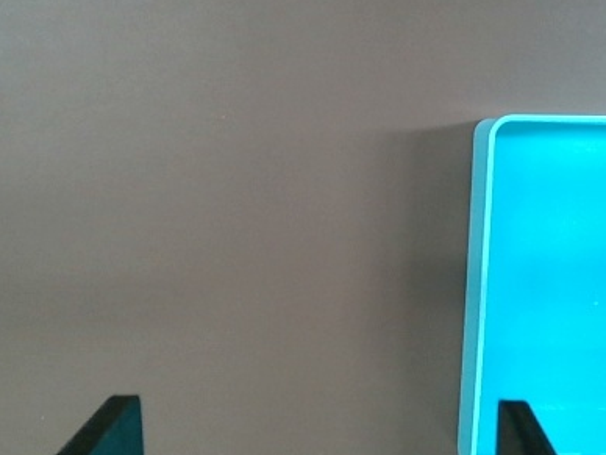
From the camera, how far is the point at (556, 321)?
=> approximately 502 millimeters
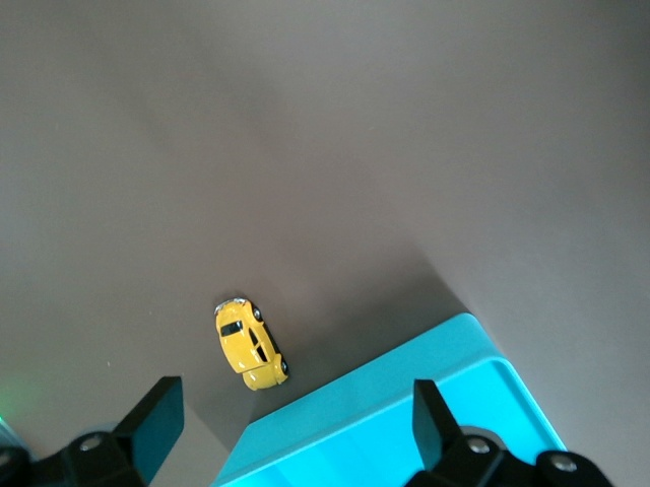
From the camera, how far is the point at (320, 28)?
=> approximately 338 millimeters
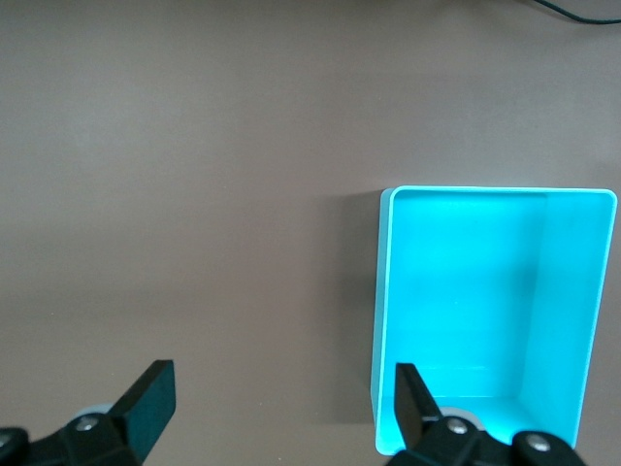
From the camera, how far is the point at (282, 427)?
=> approximately 547 millimeters
